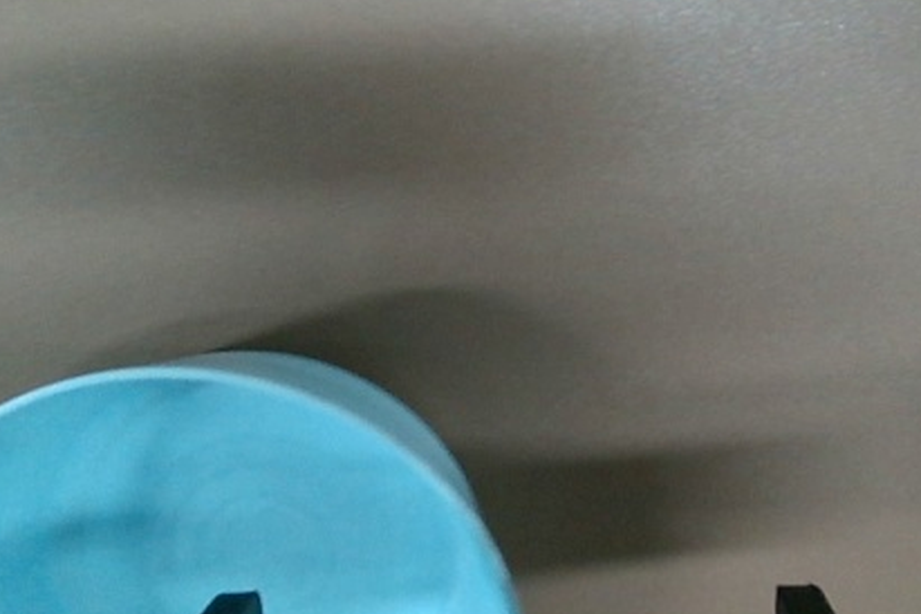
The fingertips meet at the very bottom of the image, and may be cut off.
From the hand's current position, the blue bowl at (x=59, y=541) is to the left.
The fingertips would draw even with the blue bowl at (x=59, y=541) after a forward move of 30mm.
